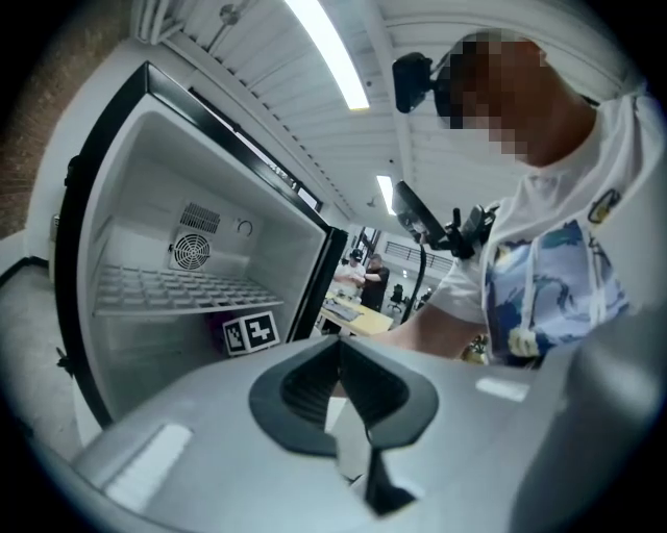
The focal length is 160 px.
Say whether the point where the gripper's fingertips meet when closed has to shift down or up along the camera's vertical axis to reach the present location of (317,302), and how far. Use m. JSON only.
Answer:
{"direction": "down", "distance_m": 0.047}

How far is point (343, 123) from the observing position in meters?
1.55

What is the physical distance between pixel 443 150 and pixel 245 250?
2.11 metres

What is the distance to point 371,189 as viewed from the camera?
2.85m

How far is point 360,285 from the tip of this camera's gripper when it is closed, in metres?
2.17

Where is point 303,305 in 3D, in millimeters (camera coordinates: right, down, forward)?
(-72, 108, 367)

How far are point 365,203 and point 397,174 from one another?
144.8 centimetres

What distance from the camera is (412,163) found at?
171.0 centimetres

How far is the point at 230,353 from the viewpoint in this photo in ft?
0.79

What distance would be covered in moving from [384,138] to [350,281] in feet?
6.22

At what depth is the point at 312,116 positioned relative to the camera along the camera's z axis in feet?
5.11

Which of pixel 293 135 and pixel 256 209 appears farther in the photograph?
pixel 293 135

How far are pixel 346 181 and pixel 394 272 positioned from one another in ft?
9.14

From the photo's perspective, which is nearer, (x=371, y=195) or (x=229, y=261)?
(x=229, y=261)

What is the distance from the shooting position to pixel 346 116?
4.680 ft

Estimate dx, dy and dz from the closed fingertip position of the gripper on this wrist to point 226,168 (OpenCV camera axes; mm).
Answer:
(-124, -154, 28)

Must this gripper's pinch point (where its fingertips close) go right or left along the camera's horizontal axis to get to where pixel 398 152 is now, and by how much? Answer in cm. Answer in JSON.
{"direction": "right", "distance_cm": 81.3}

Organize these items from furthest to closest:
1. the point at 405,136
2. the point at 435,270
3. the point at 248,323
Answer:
1. the point at 435,270
2. the point at 405,136
3. the point at 248,323

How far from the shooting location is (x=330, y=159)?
239.4 centimetres

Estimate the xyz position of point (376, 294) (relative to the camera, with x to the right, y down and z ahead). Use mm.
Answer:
(612, 479, 2170)

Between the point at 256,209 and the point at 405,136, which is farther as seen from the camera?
the point at 405,136

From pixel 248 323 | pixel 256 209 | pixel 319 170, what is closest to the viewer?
pixel 248 323

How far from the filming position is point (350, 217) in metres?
4.32

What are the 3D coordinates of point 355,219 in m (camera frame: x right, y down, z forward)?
(0.625, -1.168, 4.330)

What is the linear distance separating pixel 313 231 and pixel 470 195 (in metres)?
2.57

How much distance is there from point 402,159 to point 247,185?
1973 mm

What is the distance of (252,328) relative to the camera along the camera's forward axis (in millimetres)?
248
